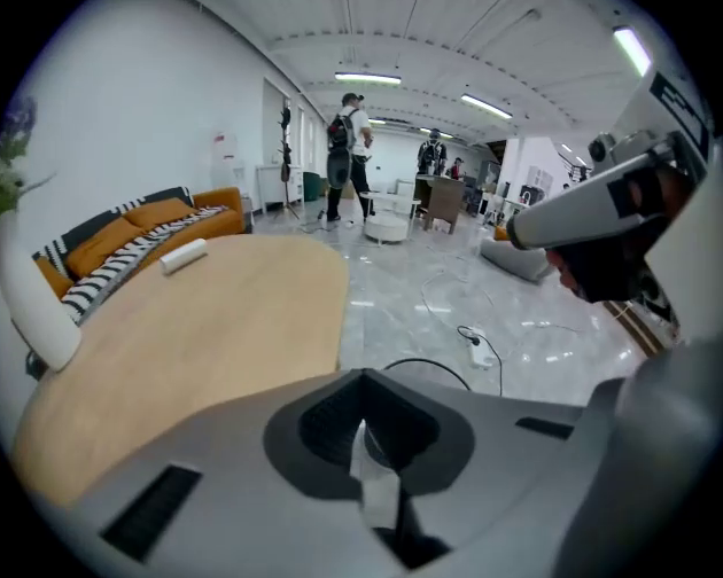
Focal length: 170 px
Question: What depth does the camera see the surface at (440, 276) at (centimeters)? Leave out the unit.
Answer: 123.3

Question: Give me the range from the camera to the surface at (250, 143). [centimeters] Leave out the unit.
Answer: 181.3

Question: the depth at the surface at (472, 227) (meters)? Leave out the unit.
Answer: 3.004

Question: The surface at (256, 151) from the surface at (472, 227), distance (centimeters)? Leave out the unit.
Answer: 403.1

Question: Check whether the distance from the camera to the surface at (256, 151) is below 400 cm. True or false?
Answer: True.

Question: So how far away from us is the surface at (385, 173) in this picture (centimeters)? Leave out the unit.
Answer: 488.9

